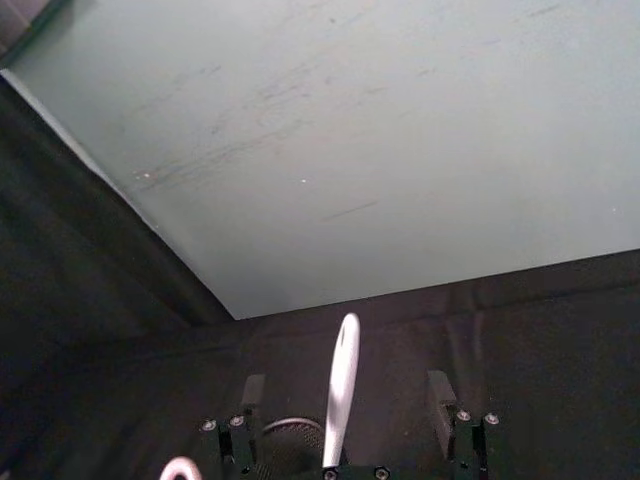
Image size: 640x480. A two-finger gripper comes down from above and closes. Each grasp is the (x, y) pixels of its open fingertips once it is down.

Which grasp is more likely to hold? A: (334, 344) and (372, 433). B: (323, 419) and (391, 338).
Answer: A

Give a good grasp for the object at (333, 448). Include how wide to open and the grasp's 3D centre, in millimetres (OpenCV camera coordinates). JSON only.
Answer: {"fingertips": [[324, 372], [360, 416]], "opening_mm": 33, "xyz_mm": [10, 70, 181]}

